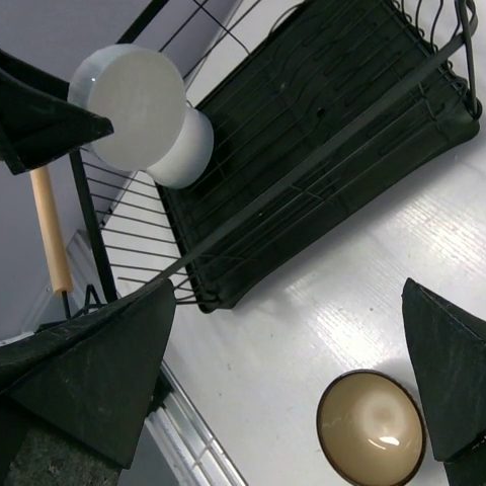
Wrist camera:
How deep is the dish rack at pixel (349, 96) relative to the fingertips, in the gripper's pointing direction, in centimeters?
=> 38.3 centimeters
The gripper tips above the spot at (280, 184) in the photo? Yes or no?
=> no
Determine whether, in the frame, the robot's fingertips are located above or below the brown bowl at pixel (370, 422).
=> above
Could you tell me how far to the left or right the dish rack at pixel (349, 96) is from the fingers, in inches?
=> right 2.5 inches
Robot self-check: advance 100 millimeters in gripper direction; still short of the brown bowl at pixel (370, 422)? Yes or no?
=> no
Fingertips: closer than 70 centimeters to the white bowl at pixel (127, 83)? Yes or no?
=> yes
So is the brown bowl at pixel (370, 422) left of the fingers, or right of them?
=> right
